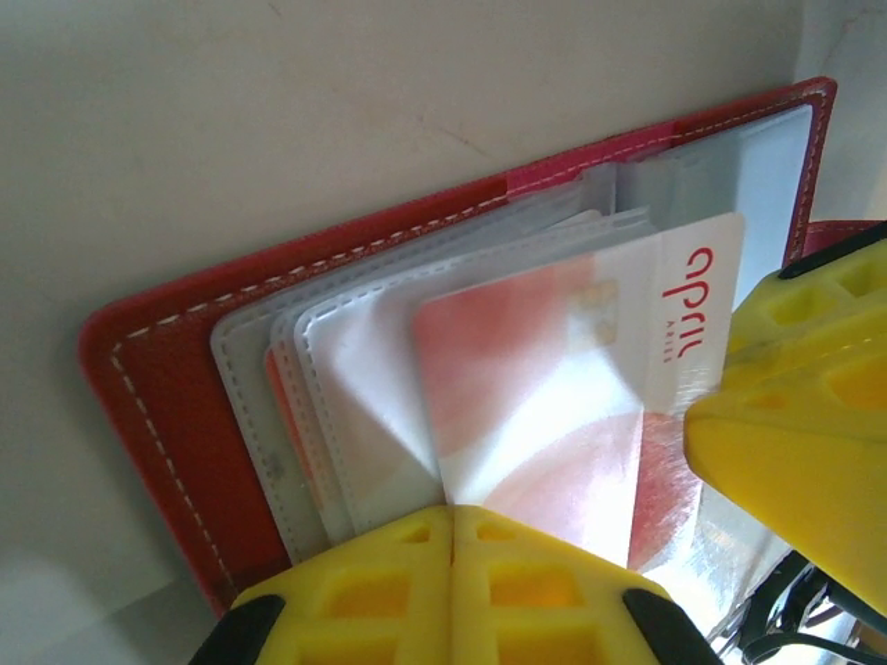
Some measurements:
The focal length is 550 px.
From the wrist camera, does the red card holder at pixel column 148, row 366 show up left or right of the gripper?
Left
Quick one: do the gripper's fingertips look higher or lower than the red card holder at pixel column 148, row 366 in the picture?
Lower
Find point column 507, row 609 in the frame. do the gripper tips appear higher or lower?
Higher
